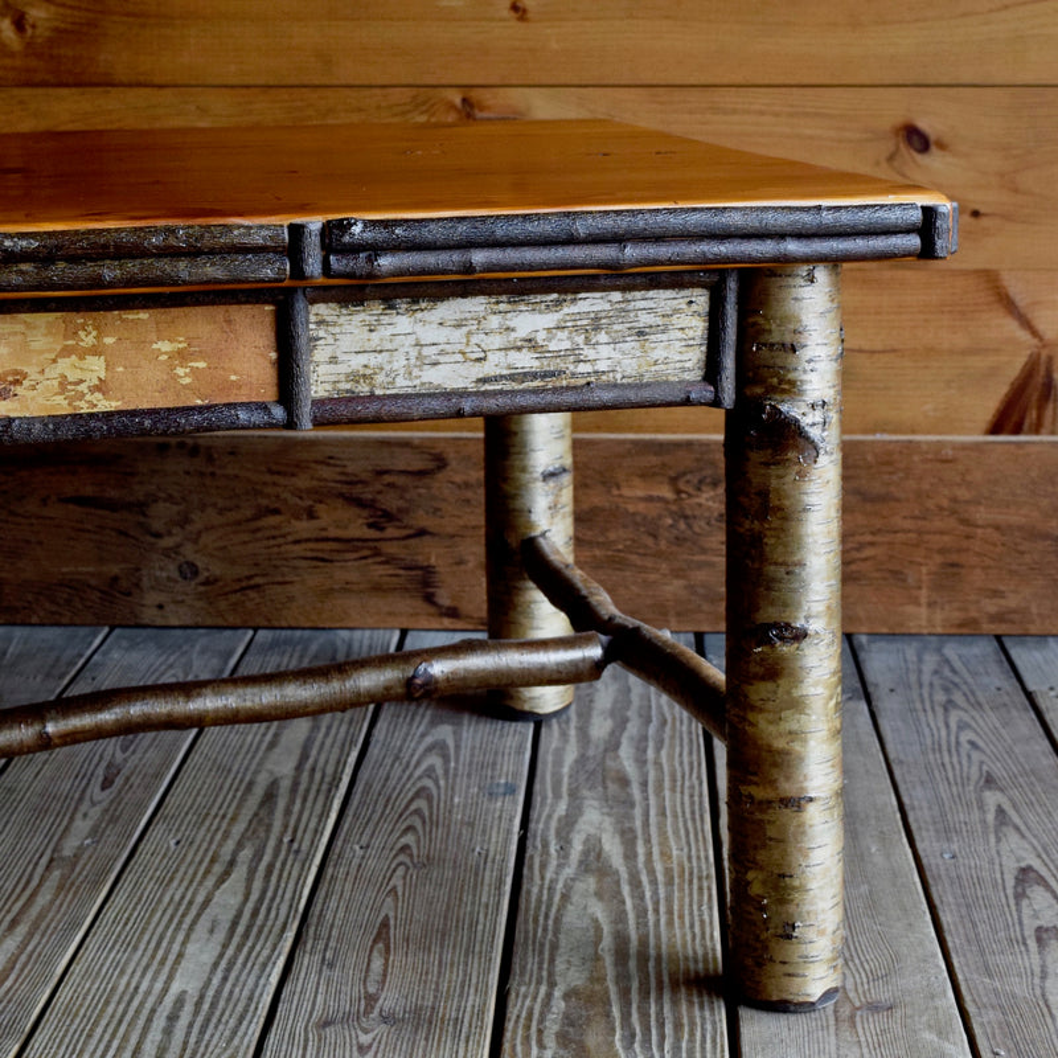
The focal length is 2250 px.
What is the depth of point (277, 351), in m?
1.227
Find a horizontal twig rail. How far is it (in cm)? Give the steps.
Pixel: (630, 635)
Edge pixels: (524, 548), (725, 733)
Span in pixels = sqrt((725 - 524)^2 + (733 - 548)^2) = 273 px
Actual span: about 18.4 cm
Depth = focal length * actual span / span in pixels = 2250 * 18.4 / 273 = 151.6 cm
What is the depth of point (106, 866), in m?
1.546
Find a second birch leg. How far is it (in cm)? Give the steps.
Pixel: (520, 517)
Edge pixels: (525, 417), (525, 713)
Span in pixels = 713 - 417 = 296 px
Actual span: about 22.8 cm
Depth = focal length * actual span / span in pixels = 2250 * 22.8 / 296 = 173.3 cm
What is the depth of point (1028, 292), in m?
1.903
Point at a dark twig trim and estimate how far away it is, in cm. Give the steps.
Pixel: (622, 255)
Edge pixels: (328, 267), (919, 244)
Span in pixels = sqrt((919 - 328)^2 + (267 - 244)^2) = 591 px
Actual span: about 31.9 cm
Depth = focal length * actual span / span in pixels = 2250 * 31.9 / 591 = 121.4 cm
